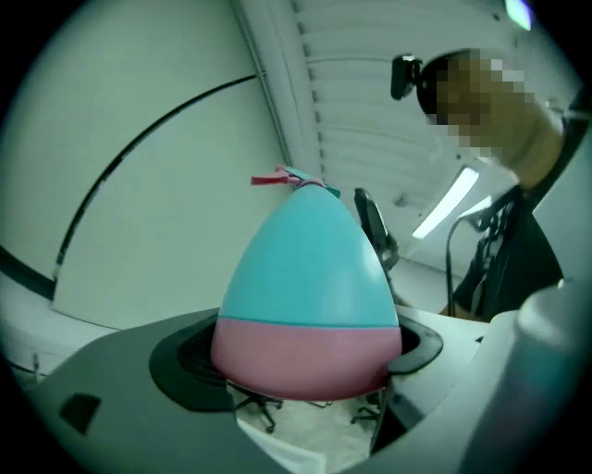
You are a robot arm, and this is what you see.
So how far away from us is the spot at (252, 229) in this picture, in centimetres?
145.4 centimeters
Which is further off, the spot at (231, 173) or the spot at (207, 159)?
The spot at (231, 173)
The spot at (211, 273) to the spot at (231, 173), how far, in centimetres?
87.7 centimeters
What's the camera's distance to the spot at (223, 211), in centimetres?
105.8 centimeters
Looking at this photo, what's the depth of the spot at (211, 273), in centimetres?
110.1 centimeters
